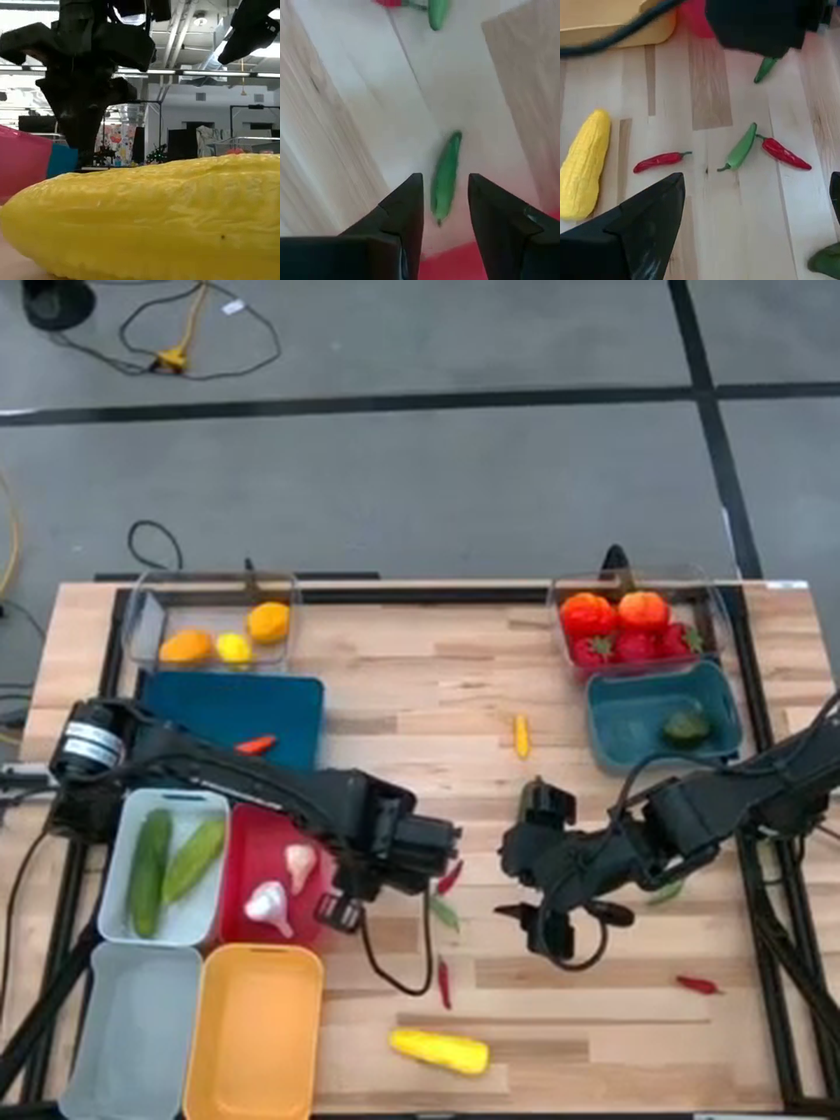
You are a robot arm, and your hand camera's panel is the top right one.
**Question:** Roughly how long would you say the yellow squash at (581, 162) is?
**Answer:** 117mm

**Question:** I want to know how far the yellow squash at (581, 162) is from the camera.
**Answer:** 252mm

